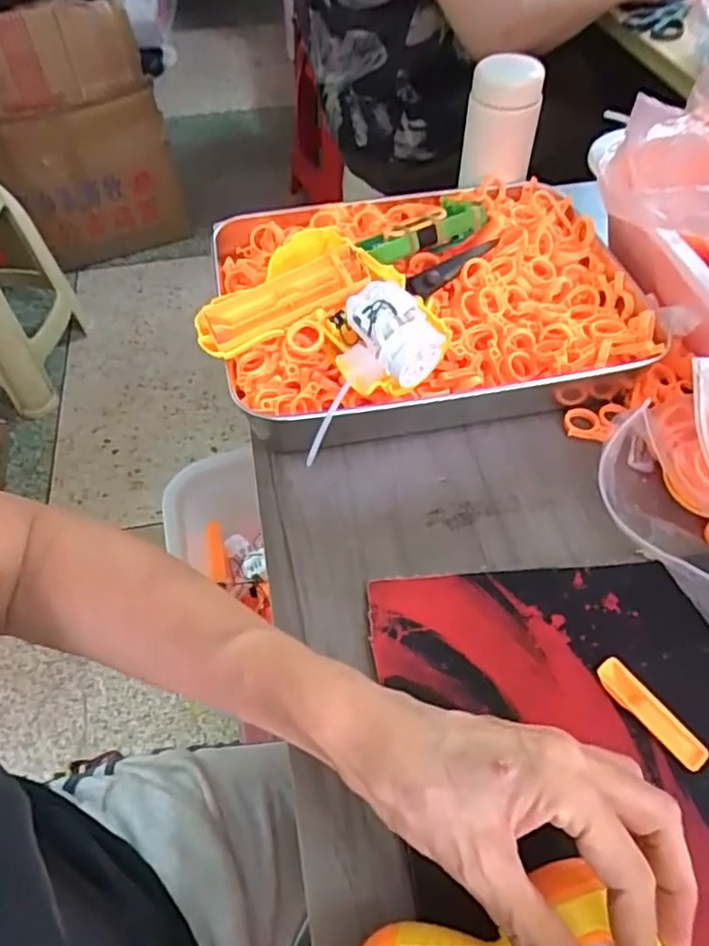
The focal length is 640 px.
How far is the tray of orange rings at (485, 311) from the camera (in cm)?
49.6
